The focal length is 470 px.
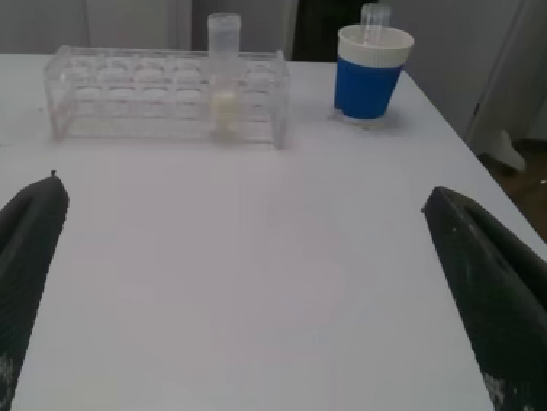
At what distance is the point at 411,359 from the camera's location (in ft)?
1.01

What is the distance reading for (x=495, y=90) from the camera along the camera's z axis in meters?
1.66

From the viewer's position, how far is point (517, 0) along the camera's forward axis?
147.9cm

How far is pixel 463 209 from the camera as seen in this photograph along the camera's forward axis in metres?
0.11

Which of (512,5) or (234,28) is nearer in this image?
(234,28)

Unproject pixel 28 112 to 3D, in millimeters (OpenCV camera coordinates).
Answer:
(-278, -106, 503)

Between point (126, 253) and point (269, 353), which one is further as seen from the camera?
point (126, 253)

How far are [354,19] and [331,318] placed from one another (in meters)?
2.65

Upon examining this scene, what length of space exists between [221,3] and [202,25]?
0.08 meters

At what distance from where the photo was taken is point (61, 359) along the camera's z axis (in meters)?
0.27

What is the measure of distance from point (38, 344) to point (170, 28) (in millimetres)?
947

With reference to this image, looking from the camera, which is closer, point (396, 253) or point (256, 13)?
point (396, 253)

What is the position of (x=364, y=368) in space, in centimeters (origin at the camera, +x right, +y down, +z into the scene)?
(5.5, 10.1, 29.8)

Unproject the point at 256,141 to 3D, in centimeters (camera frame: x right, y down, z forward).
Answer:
(-2.0, -6.7, 49.8)

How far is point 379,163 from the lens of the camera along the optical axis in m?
0.49

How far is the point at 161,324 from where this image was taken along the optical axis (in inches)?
11.91

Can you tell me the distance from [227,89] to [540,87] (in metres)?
1.72

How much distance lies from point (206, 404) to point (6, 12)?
138.6cm

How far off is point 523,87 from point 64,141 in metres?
1.72

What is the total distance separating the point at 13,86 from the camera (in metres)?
0.55

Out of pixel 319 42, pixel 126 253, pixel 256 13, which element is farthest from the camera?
pixel 319 42

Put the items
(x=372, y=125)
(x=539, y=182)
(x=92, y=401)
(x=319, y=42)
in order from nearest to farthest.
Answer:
(x=92, y=401), (x=372, y=125), (x=539, y=182), (x=319, y=42)

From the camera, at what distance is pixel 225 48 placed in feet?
1.49
